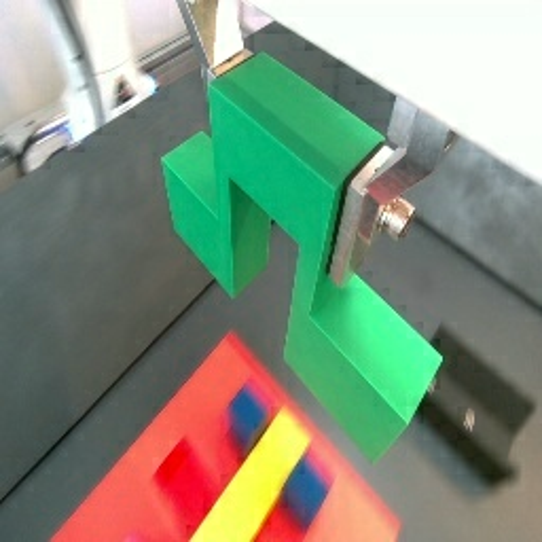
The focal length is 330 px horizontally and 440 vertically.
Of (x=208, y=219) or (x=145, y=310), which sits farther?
(x=145, y=310)

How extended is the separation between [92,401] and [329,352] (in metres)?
0.355

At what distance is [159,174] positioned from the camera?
0.443 m

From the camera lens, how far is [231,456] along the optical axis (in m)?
0.331

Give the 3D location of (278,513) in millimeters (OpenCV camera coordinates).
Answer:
(13, 169, 309)

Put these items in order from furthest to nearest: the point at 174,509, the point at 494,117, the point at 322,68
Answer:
the point at 322,68
the point at 174,509
the point at 494,117

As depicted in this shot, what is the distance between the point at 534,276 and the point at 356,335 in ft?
1.581

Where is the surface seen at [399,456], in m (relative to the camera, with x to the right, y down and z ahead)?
(0.157, 0.161, 0.385)

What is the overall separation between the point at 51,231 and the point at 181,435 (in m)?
0.226

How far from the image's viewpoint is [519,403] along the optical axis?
38.6 centimetres

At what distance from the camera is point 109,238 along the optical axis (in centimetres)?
40.7

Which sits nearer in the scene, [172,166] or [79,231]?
[172,166]

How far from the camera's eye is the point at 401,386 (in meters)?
0.143

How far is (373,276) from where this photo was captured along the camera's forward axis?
0.508 m

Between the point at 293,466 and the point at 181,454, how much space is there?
0.126 meters

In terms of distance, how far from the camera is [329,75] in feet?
2.026

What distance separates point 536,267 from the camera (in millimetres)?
480

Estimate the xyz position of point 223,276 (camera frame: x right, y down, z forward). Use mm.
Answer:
(-26, 1, 212)

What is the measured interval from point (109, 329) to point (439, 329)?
42.0cm

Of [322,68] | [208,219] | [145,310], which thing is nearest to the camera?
[208,219]

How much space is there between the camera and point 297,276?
149mm

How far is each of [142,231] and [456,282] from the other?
0.462 metres
